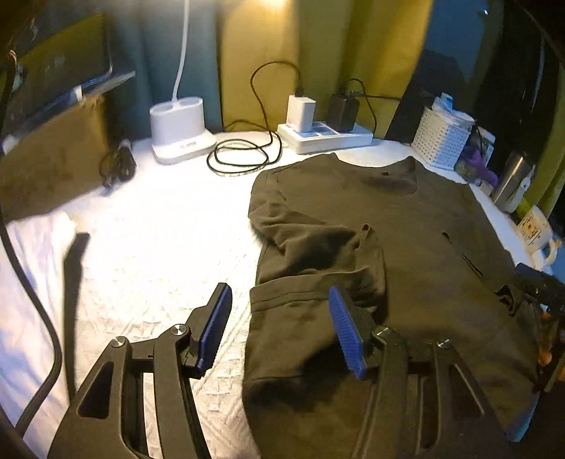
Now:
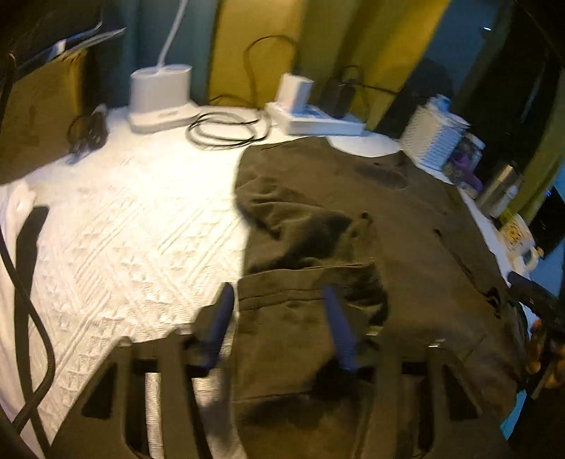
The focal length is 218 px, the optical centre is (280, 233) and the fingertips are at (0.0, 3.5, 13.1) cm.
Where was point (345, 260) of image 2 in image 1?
[345, 270]
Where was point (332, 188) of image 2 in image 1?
[338, 203]
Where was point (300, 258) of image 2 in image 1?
[301, 270]
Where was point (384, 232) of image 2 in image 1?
[388, 240]
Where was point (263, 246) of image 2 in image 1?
[270, 261]
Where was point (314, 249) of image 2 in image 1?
[314, 263]
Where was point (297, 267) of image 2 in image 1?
[298, 274]
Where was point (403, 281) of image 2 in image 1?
[408, 285]
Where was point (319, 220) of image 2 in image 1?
[318, 237]
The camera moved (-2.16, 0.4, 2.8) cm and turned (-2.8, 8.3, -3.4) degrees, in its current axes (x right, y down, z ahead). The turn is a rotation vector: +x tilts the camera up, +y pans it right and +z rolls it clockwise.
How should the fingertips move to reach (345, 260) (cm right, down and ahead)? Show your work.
Match in image 1: (345, 270)
Lens distortion: small
Corrected for the turn = (345, 270) rotated by (2.8, -8.3, 3.4) degrees = (310, 261)
Disparity in x = 310 - 345 = -35 px
Pixels from centre = 310 - 280 = 30 px
Depth = (focal length * move right - pixels from centre * move ahead) / disparity = (218 * (-2.16) - 30 * 2.8) / (-35) = (-470.88 - 84) / (-35) = -554.88 / (-35) = 15.9 cm
Right of the camera: about 4.9 cm
Down from the camera: about 2.1 cm
Offset = (right, down, depth) - fingertips = (4.9, 2.1, 15.9) - (0.0, 3.5, 13.1) = (4.9, -1.4, 2.8) cm
Between the fingers? no
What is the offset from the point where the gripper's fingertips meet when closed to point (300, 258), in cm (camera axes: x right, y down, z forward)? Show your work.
Match in image 1: (301, 270)
Lens distortion: small
Corrected for the turn = (301, 270) rotated by (2.8, -8.3, 3.4) degrees = (267, 259)
Disparity in x = 267 - 300 = -33 px
Pixels from centre = 267 - 280 = -13 px
Depth = (focal length * move right - pixels from centre * move ahead) / disparity = (218 * (-2.16) - (-13) * 2.8) / (-33) = (-470.88 - (-36.4)) / (-33) = -434.48 / (-33) = 13.2 cm
Right of the camera = (x - centre x) * depth / focal length = (300 - 280) * 13.2 / 218 = 1.2 cm
Down from the camera = (y - centre y) * depth / focal length = (258 - 233) * 13.2 / 218 = 1.5 cm
Offset = (right, down, depth) - fingertips = (1.2, 1.5, 13.2) - (0.0, 3.5, 13.1) = (1.2, -2.0, 0.1) cm
Between the fingers? no
